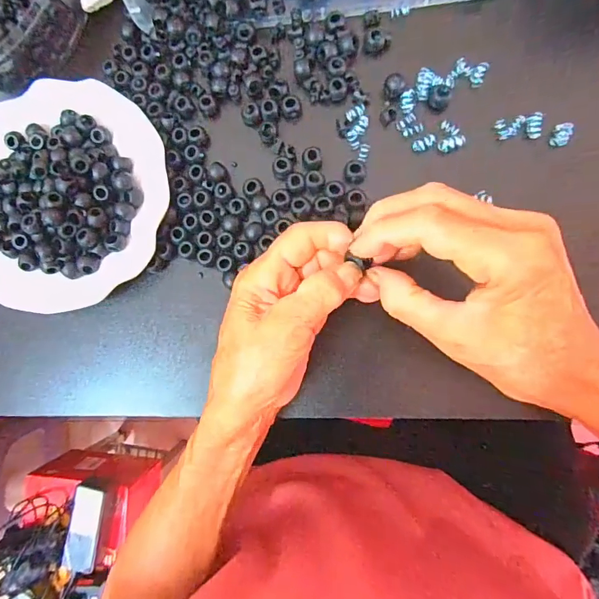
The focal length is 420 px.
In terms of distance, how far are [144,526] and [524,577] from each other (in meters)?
0.270

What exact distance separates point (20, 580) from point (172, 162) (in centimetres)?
77.4

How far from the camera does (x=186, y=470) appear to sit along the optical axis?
270mm

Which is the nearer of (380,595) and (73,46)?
(380,595)

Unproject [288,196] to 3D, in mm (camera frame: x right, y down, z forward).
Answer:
(-10, -77, 301)

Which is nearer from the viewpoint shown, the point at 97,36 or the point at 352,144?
the point at 352,144

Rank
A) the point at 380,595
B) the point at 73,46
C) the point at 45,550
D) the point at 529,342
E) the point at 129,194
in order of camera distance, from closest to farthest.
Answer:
the point at 529,342
the point at 380,595
the point at 129,194
the point at 73,46
the point at 45,550

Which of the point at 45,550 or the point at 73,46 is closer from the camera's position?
the point at 73,46

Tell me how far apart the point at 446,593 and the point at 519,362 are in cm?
17.4

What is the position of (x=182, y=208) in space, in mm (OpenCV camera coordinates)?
(-91, -71, 307)

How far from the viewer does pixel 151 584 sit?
0.295m

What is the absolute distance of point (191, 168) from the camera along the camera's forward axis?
30.4cm

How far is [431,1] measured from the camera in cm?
30.7

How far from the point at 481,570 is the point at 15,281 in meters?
0.397

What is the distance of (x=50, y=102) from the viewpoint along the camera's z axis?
0.323 meters

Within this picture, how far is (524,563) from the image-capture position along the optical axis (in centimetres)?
35.2

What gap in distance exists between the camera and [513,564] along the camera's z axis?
34.2cm

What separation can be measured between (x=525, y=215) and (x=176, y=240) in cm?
22.3

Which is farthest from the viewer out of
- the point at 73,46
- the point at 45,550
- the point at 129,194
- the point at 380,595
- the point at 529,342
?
the point at 45,550

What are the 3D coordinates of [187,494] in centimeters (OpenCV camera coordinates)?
(-7.6, 12.7, 27.9)

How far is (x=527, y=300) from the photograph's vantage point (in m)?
0.194

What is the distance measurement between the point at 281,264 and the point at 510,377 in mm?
125

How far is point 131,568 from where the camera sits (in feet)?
0.983
